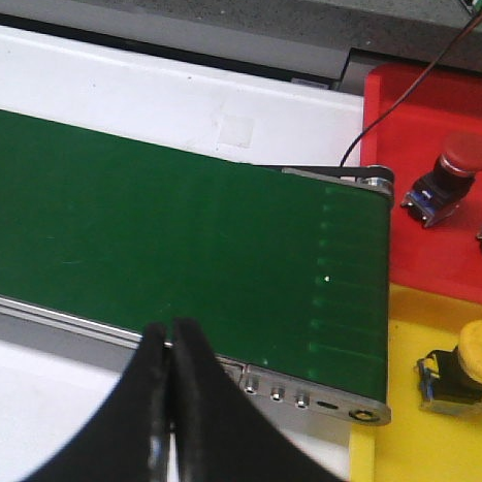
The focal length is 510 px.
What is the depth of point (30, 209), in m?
0.336
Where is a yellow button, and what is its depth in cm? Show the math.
Location: (481, 334)
Opposite edges: (479, 320), (479, 382)
Size in pixels = 382 - 320 = 62 px
True size ~ 3.4 cm
Depth = focal length * true size / size in pixels = 510 * 3.4 / 62 = 28.0 cm
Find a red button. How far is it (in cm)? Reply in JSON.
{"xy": [470, 152], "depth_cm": 36.6}
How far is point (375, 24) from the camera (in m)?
0.446
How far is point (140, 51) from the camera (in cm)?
55.5
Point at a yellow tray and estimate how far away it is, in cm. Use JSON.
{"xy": [423, 446], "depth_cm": 32.0}
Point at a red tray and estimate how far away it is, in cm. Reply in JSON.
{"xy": [440, 259], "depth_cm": 40.0}
